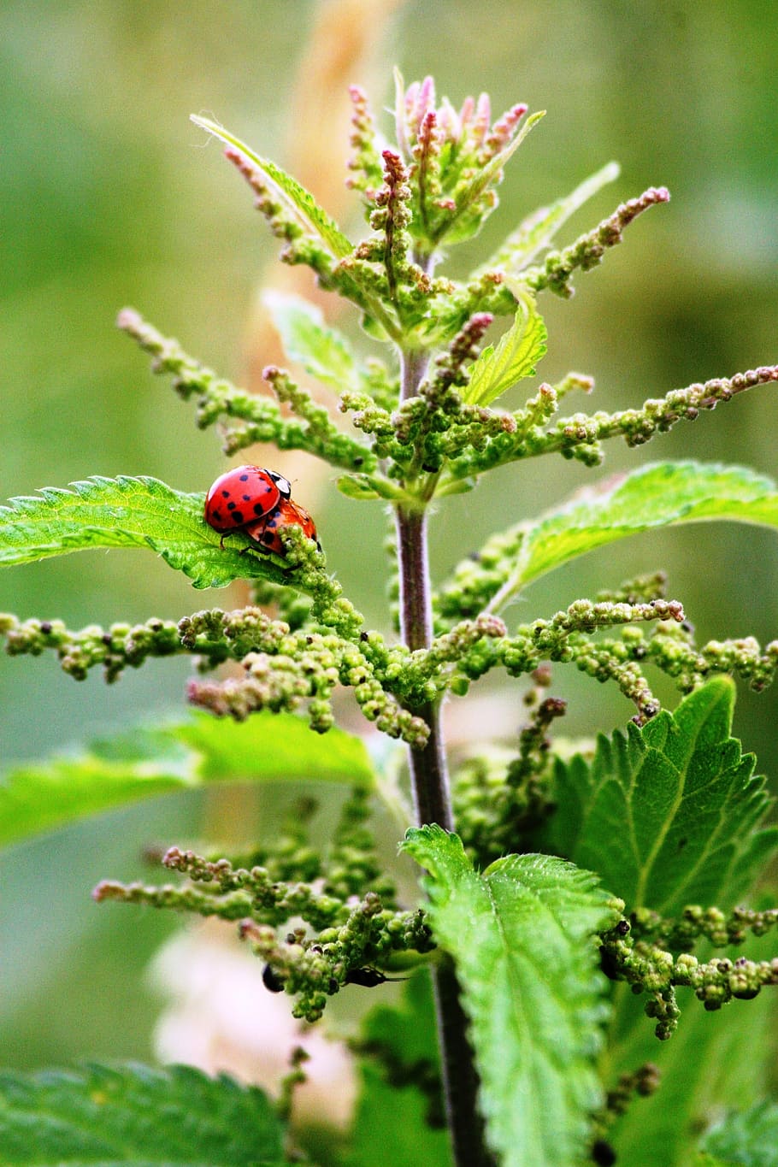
**How long is the flower cluster at pixel (313, 898) in centimetres? Tell me briefly.**
Approximately 2.7 cm.

**How long is the nettle flower spike at pixel (453, 159) in centimetres? Tell me briefly.**
Approximately 1.3 cm.

**How long is the green leaf at pixel (287, 191) in centimetres? Tell me briefly.**
Approximately 1.7 cm.

**Looking at this photo, what's the depth of the hairy stem at pixel (438, 814) in centimetres? Tell me briefly.**
The hairy stem at pixel (438, 814) sits about 13.8 cm away.

